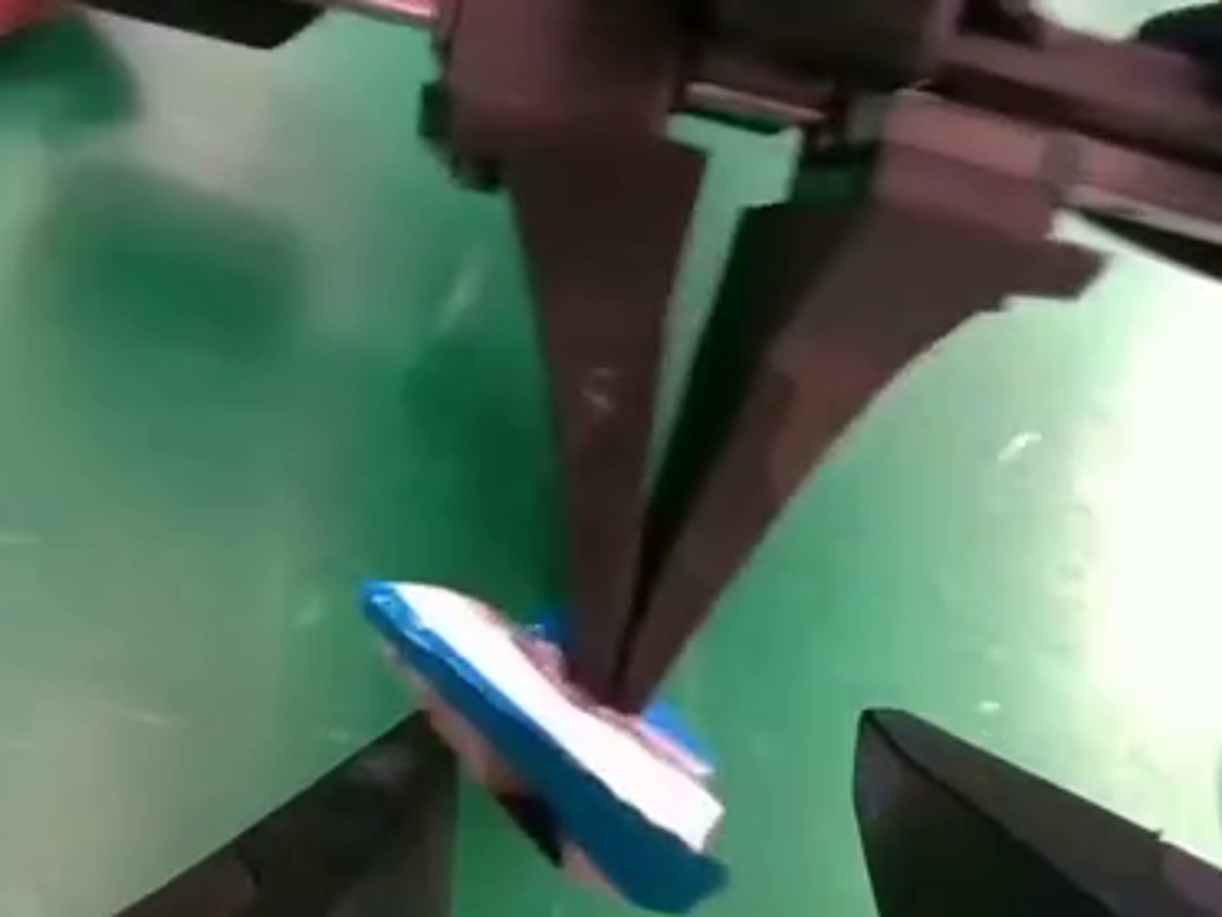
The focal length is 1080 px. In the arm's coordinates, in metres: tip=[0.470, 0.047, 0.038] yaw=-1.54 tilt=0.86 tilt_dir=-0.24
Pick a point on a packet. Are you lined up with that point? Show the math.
Packet: pixel (537, 741)
Going straight down, the gripper lands at: (571, 855)
Error right in the image: about -0.016 m
Error up in the image: about 0.001 m
Image right, in the arm's axes = (cos(yaw), sin(yaw)) = (cos(-1.54), sin(-1.54)) = (0.031, -1.000)
Image up, in the arm's axes = (-sin(yaw), cos(yaw)) = (1.000, 0.031)
Move = error right * image right + error up * image up = -0.016 * (0.031, -1.000) + 0.001 * (1.000, 0.031) = (0.001, 0.016) m
Target = tip + move = (0.470, 0.047) + (0.001, 0.016) = (0.471, 0.063) m
Length of the move = sqrt(0.001^2 + 0.016^2) = 0.016 m
Lined up (within 0.02 m)? 0.016 < 0.02, so yes
